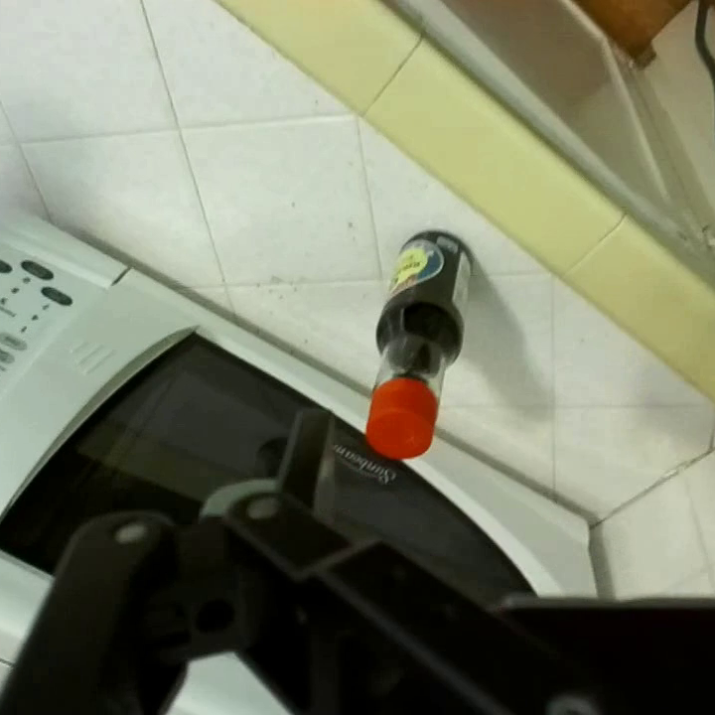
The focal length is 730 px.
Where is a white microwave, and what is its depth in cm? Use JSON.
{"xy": [40, 395], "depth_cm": 35.2}
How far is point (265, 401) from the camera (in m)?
0.477
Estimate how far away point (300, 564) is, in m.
0.098
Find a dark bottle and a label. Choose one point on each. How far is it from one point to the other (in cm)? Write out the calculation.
Dark bottle: pixel (419, 324), depth ≈ 37.9 cm
Label: pixel (419, 264), depth ≈ 41.8 cm
Gap in the image plane ≈ 3.6 cm
Depth gap = 41.8 − 37.9 = 3.9 cm
Straight-line distance = √(gap in the image plane² + depth gap²) = √(3.6² + 3.9²) = 5.3 cm
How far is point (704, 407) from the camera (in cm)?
50.2
